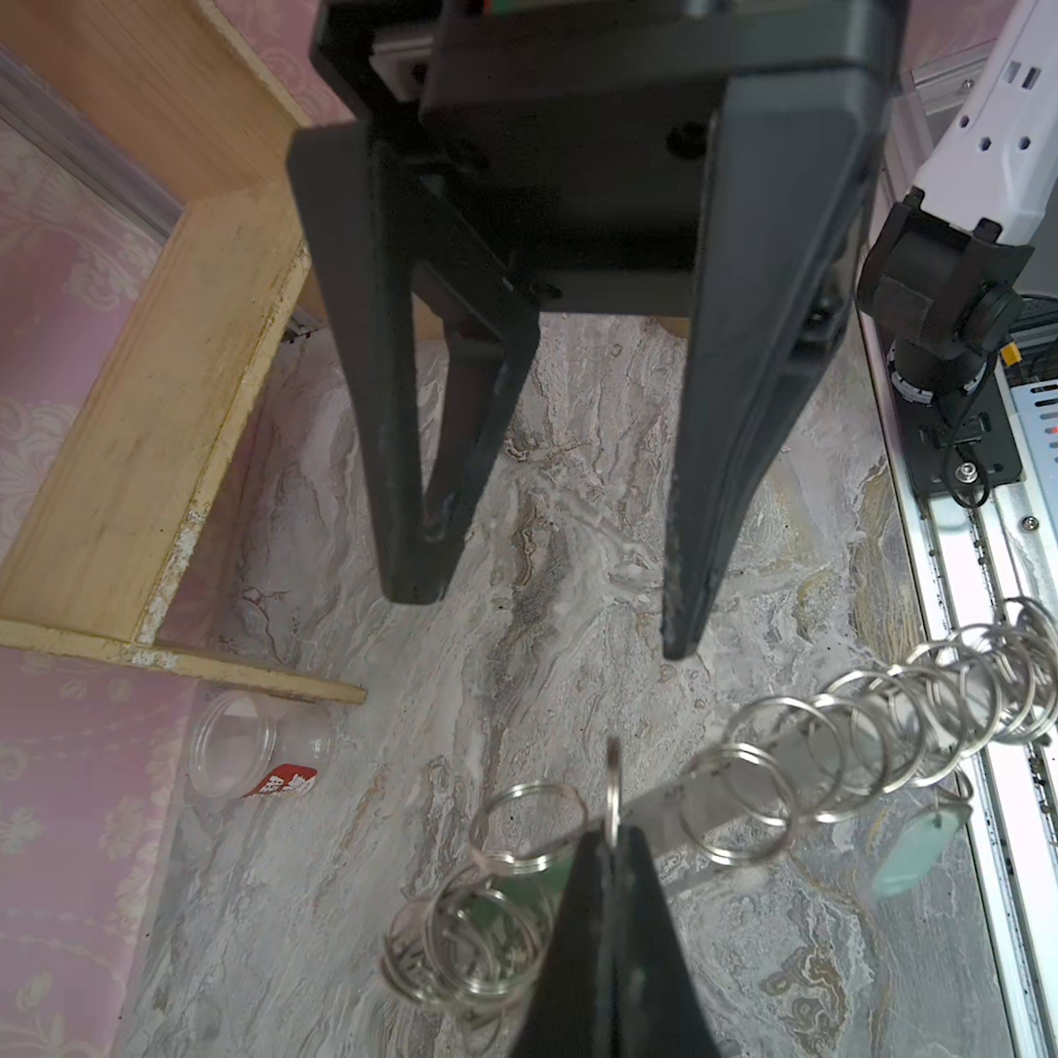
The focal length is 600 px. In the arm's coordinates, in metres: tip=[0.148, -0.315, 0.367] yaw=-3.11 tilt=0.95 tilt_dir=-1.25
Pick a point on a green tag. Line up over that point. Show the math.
Green tag: pixel (930, 831)
Going straight down, the gripper lands at: (801, 820)
Gap right in the picture ≈ 0.078 m
Gap up in the picture ≈ -0.005 m
Picture right, in the arm's axes = (cos(yaw), sin(yaw)) = (cos(-3.11), sin(-3.11)) = (-1.000, -0.032)
Picture up, in the arm's axes = (-sin(yaw), cos(yaw)) = (0.032, -1.000)
Move = gap right * picture right + gap up * picture up = 0.078 * (-1.000, -0.032) + (-0.005) * (0.032, -1.000) = (-0.078, 0.003) m
Goal = tip + move = (0.148, -0.315) + (-0.078, 0.003) = (0.070, -0.312) m
Distance to move = sqrt((-0.078)^2 + 0.003^2) = 0.078 m
Already lined up (within 0.02 m)? 0.078 >= 0.02, so no
